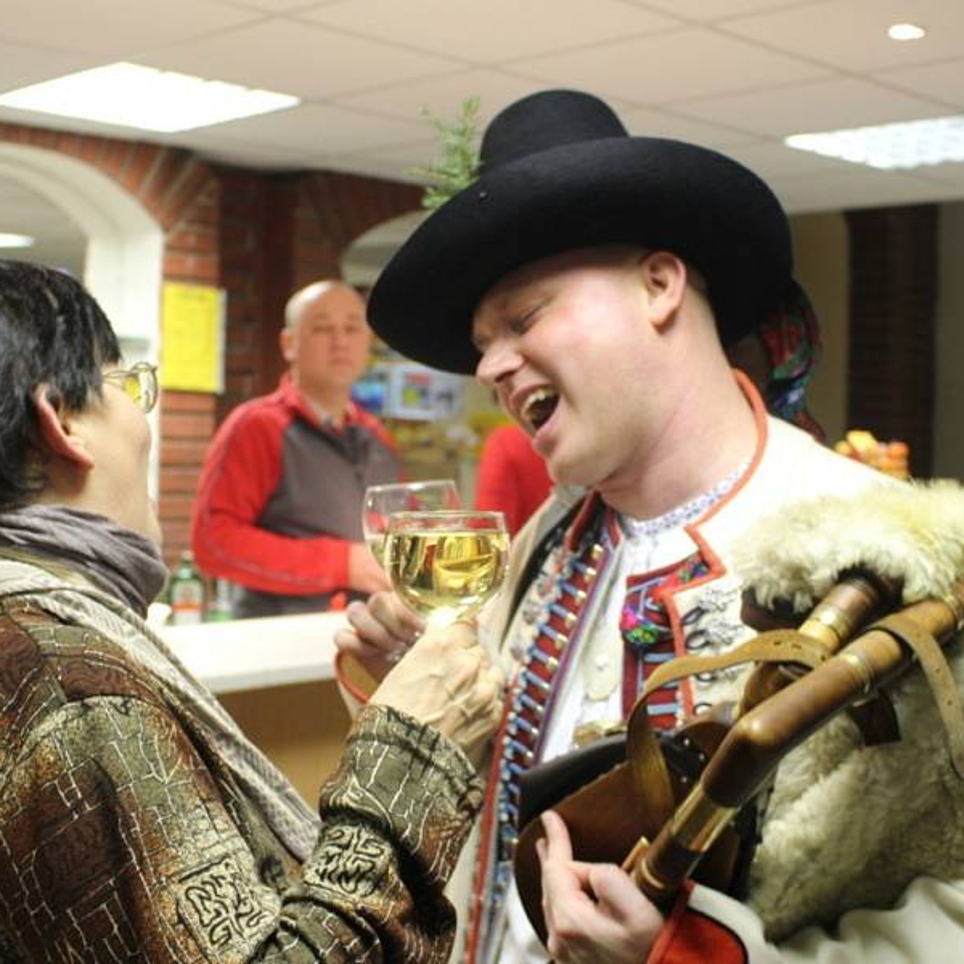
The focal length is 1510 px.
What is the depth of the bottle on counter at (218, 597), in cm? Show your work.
Edge pixels: (222, 579), (218, 621)
True span ≈ 18.6 cm
Span in the image = sqrt((222 - 218)^2 + (621 - 579)^2) = 42 px
Distance = focal length * true span / span in the image = 1510 * 18.6 / 42 = 668.7 cm
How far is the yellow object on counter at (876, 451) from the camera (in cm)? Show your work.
Edge pixels: (834, 445), (909, 474)
True span ≈ 25.8 cm
Span in the image = sqrt((909 - 834)^2 + (474 - 445)^2) = 80 px
Distance = focal length * true span / span in the image = 1510 * 25.8 / 80 = 487.0 cm
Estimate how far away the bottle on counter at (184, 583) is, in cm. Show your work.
Edge pixels: (185, 551), (188, 624)
True span ≈ 27.1 cm
Span in the image = sqrt((188 - 185)^2 + (624 - 551)^2) = 73 px
Distance = focal length * true span / span in the image = 1510 * 27.1 / 73 = 560.6 cm
